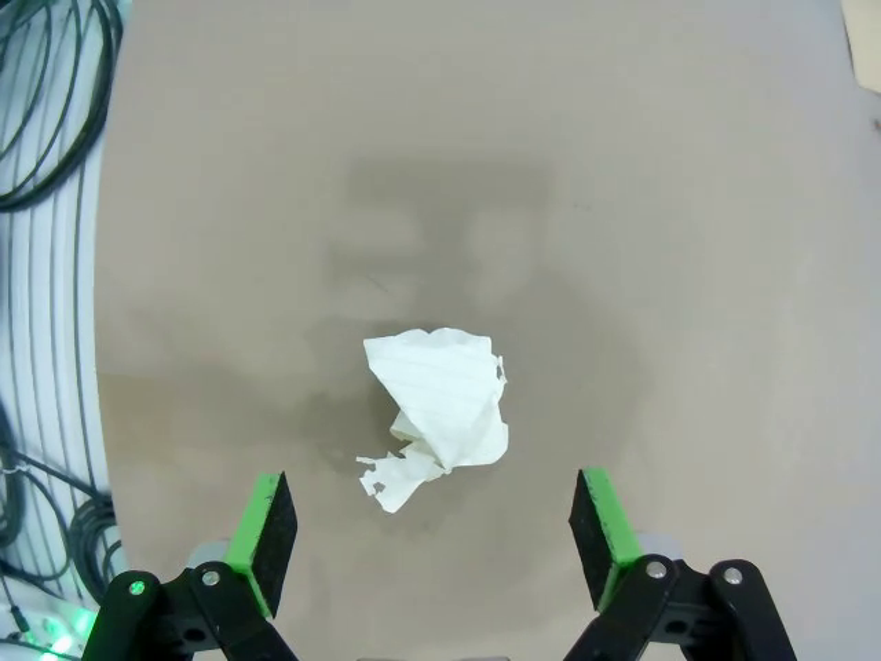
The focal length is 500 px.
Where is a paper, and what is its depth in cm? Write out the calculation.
Pixel: (442, 375)
Edges: (428, 334), (433, 480)
Span in the image = √((433 - 428)² + (480 - 334)²) = 146 px
Physical span ≈ 5.0 cm
Distance from the camera = focal length · physical span / span in the image = 500 · 5.0 / 146 = 17.1 cm
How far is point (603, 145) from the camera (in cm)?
18.2
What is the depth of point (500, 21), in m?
0.17
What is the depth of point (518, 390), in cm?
19.7
